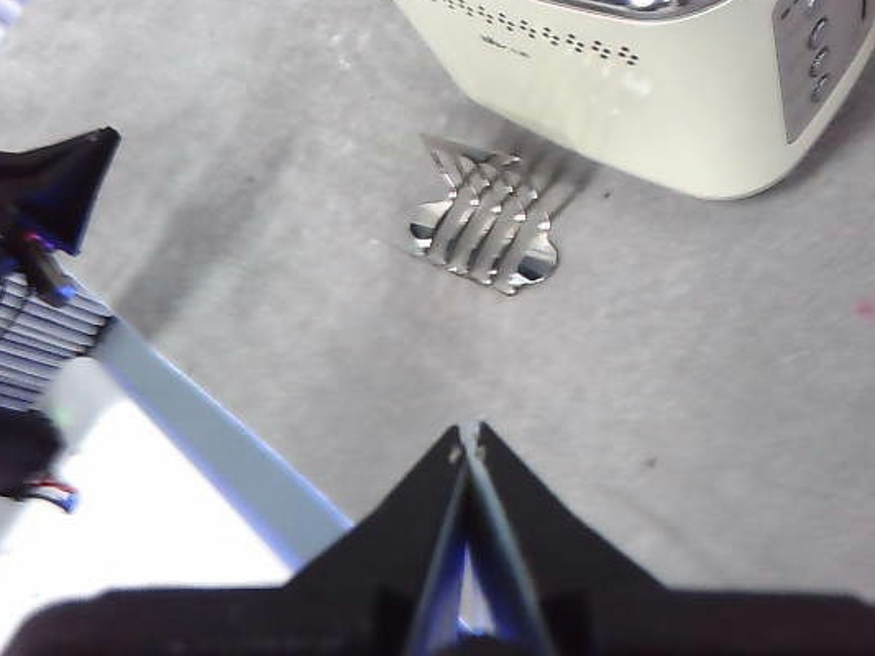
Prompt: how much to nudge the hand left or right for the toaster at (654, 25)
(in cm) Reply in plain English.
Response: 7 centimetres right, roughly.

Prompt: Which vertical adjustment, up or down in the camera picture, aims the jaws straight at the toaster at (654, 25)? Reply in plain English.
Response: Up, in the image.

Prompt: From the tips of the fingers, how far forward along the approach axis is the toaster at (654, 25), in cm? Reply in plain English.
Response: Close to 20 centimetres.

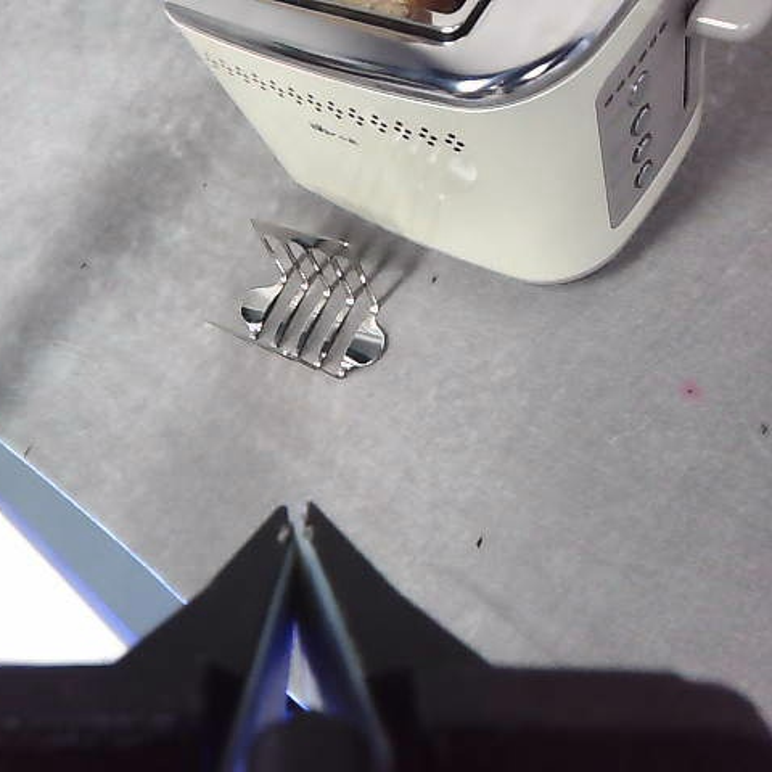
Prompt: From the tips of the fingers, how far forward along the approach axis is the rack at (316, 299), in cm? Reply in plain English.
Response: Close to 37 centimetres.

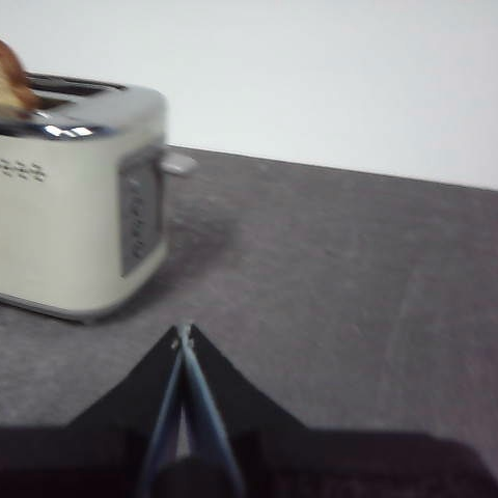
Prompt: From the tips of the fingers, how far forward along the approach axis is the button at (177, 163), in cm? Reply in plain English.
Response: Close to 29 centimetres.

